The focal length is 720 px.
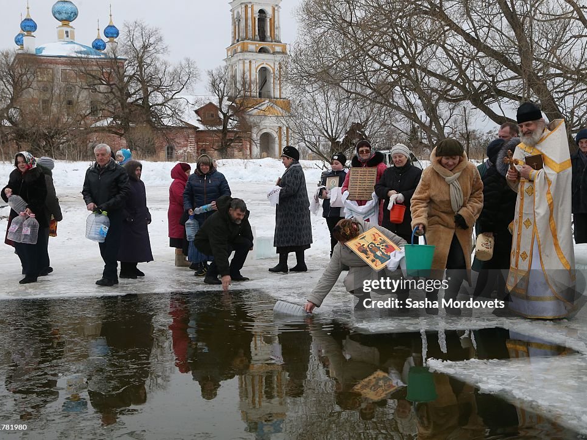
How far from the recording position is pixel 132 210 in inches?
363

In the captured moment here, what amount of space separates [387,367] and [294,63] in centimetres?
1189

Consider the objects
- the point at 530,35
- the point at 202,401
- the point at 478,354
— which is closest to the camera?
the point at 202,401

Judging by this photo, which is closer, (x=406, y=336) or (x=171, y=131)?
(x=406, y=336)

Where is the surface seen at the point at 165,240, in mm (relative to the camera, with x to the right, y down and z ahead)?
(-2514, 397, 14067)

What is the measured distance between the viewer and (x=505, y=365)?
498cm

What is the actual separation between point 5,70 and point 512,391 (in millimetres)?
53170

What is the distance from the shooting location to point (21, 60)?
175 feet

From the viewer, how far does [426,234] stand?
6.59m

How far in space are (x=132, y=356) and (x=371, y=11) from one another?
901 centimetres

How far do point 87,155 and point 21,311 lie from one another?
3497 centimetres

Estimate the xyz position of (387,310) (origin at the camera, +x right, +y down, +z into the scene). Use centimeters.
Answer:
(91, 88, 694)

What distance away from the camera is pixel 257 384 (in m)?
4.67

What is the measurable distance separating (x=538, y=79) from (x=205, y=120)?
5373 cm

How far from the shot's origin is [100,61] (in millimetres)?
57667

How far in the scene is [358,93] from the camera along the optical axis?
45.5 feet

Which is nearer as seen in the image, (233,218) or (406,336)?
(406,336)

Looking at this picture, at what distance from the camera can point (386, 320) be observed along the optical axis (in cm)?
652

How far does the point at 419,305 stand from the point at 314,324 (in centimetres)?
117

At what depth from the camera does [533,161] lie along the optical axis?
6300mm

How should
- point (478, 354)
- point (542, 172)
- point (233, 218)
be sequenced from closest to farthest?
1. point (478, 354)
2. point (542, 172)
3. point (233, 218)

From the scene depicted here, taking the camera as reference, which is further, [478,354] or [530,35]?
[530,35]

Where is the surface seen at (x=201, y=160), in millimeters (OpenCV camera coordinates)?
(-1223, -799, 9537)
